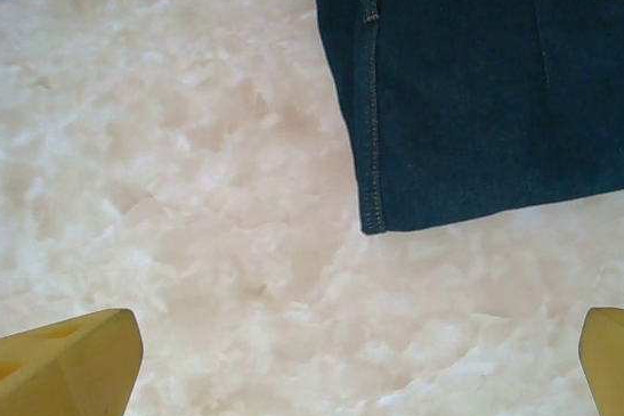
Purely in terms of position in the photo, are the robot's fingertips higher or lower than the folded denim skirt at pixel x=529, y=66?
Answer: Lower.
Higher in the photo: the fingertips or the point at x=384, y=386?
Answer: The fingertips.
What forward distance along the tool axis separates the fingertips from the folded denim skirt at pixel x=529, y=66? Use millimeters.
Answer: 206 millimeters.
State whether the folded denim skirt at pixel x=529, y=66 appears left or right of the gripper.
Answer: Right.
